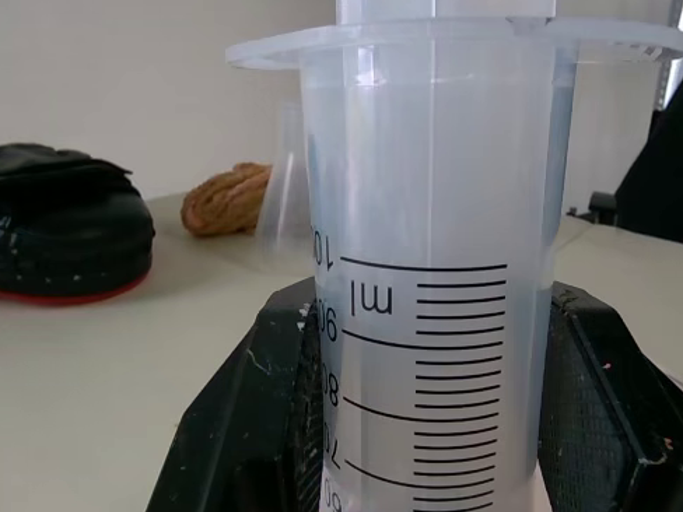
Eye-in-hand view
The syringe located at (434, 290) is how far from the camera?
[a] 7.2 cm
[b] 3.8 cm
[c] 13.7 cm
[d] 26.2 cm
a
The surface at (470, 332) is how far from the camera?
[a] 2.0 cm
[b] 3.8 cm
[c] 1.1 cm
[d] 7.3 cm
d
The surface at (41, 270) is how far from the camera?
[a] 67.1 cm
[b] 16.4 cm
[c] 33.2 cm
c
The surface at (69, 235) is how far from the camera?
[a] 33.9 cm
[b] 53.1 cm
a
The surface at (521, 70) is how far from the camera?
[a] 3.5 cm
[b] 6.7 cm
b
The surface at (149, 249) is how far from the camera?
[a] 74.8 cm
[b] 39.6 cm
b
